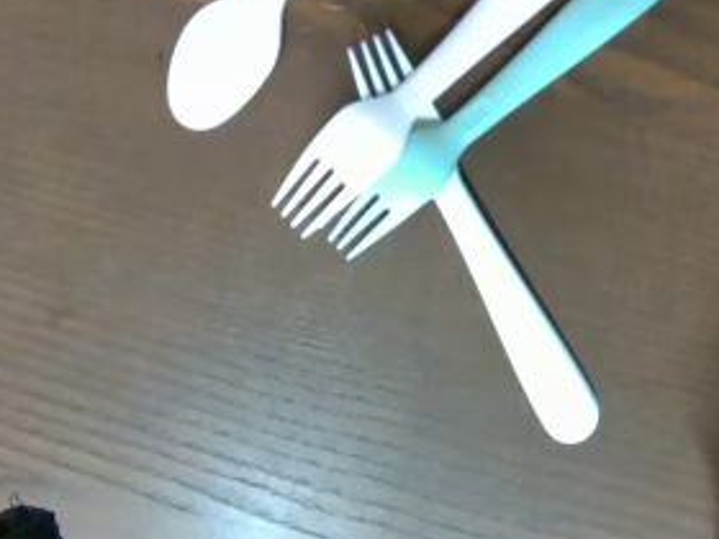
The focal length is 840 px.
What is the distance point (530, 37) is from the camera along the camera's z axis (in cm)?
29.8

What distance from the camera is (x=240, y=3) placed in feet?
0.985

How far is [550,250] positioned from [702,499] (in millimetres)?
109

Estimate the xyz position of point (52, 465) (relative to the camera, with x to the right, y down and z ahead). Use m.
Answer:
(-0.108, 0.070, 0.310)

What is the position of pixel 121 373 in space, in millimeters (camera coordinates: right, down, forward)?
(-84, 37, 308)

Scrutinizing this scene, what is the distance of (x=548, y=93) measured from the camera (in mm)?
299

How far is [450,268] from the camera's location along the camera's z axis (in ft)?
0.989

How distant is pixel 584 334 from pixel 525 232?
4.3 cm

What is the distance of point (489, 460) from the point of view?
0.302m

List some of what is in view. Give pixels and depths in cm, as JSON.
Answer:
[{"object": "white fork", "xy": [445, 75], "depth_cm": 29.7}, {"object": "mint fork", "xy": [555, 34], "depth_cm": 29.5}, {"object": "loose white utensil handle", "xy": [522, 322], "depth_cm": 30.0}]

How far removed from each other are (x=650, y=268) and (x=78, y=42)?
22.2 cm

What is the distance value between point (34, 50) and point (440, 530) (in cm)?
22.5

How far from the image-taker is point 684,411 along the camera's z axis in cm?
29.8

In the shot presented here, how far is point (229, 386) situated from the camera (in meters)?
0.306

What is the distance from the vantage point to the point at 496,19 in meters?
0.297
